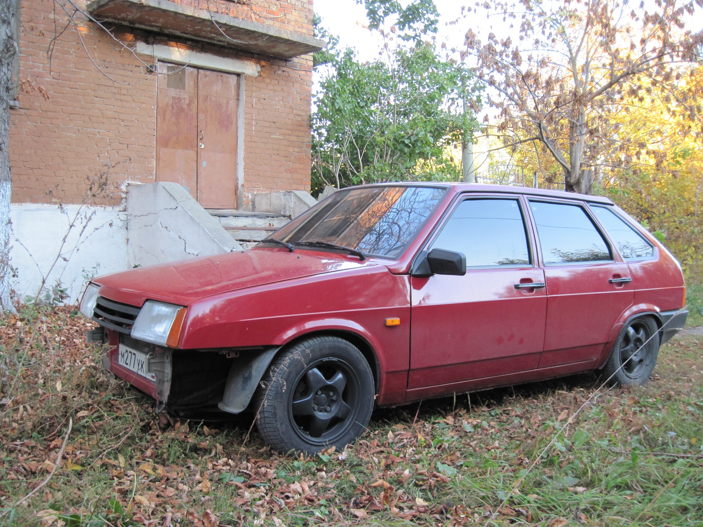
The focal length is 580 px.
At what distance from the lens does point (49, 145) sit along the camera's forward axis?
8.27 m

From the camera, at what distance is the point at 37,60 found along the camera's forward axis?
8141mm

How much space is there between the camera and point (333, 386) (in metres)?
3.26

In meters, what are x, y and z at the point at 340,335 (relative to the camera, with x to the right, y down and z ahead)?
(-0.06, 0.41, 3.35)

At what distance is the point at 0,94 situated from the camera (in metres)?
6.39

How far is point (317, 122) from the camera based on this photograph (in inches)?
443

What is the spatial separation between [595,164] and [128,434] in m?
10.2

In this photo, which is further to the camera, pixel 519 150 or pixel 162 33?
pixel 519 150

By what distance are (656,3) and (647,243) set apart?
6742 millimetres

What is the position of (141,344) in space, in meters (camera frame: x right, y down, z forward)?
(-1.21, 0.46, 3.35)

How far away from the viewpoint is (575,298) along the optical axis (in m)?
4.39

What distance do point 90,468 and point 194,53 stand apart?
8206 mm

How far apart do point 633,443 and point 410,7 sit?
1364 cm

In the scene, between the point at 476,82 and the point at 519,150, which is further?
the point at 519,150

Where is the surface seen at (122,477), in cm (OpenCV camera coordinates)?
(-113, 106, 289)

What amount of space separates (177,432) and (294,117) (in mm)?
8267

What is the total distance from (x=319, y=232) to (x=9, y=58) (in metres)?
4.67

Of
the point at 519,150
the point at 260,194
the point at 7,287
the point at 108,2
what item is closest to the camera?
the point at 7,287

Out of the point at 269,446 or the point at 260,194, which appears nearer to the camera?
the point at 269,446

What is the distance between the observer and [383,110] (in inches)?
467

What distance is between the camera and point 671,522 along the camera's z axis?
2504 mm

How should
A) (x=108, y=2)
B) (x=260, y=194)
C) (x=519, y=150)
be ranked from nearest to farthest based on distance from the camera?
(x=108, y=2) < (x=260, y=194) < (x=519, y=150)

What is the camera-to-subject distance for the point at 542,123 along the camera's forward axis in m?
10.0
